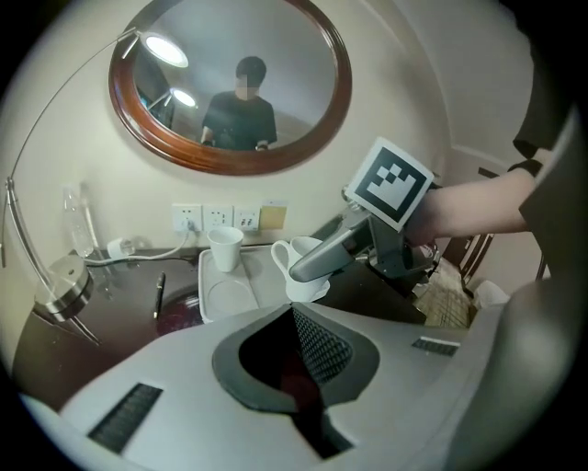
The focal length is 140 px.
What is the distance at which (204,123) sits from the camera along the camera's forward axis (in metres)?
0.27

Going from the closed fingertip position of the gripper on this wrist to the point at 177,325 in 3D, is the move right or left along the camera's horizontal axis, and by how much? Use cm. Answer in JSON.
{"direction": "left", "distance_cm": 21.9}

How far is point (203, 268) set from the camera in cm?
31.0

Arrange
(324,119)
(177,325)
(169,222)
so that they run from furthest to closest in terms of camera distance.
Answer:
(324,119)
(169,222)
(177,325)

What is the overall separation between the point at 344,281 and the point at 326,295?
0.11 meters

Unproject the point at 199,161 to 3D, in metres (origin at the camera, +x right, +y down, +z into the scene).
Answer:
(-0.239, -0.189, 0.301)

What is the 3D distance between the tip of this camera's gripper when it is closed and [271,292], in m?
0.23

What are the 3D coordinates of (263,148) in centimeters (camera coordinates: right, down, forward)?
(-8.4, -25.5, 37.4)

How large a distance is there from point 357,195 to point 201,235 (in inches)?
18.21

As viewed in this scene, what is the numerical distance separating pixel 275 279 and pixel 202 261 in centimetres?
19.8

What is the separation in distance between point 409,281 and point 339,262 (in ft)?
3.87

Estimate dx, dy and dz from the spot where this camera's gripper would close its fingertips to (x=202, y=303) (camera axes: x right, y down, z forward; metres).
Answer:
(-0.180, 0.082, 0.116)

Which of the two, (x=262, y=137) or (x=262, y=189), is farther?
(x=262, y=189)

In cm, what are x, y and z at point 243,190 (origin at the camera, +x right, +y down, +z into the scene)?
(-15.1, -13.7, 42.2)

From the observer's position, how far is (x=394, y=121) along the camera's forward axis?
581 mm

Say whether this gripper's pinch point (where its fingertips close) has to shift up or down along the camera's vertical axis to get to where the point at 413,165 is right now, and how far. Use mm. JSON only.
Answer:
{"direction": "up", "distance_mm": 114}

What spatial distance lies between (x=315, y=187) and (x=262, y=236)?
0.969 ft

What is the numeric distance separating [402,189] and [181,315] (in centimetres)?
38.9

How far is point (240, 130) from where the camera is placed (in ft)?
1.06

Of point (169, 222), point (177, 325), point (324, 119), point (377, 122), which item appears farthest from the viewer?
point (377, 122)

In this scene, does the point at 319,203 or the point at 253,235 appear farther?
the point at 319,203

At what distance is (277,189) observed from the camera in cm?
47.6

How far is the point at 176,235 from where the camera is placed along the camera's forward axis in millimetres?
368

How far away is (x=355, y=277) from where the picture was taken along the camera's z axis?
17.88 inches

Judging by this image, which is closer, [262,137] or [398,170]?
[398,170]

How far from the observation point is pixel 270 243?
56.3cm

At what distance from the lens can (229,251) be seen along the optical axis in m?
0.29
